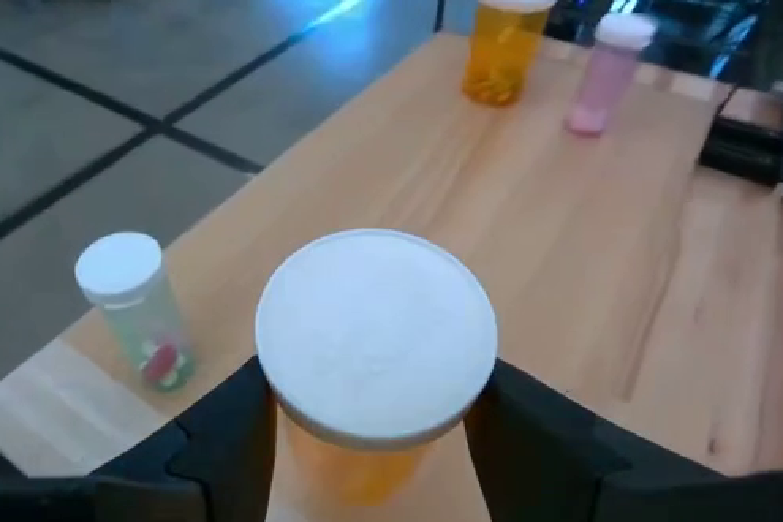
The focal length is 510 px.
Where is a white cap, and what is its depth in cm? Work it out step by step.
Position in the image: (374, 326)
Edges: (257, 339), (495, 339)
Span in pixels = 495 − 257 = 238 px
Real span ≈ 4.3 cm
Depth = focal length × real span ÷ span in pixels = 510 × 4.3 ÷ 238 = 9.2 cm
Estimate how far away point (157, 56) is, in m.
2.369
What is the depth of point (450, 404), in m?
0.085
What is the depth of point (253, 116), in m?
2.035
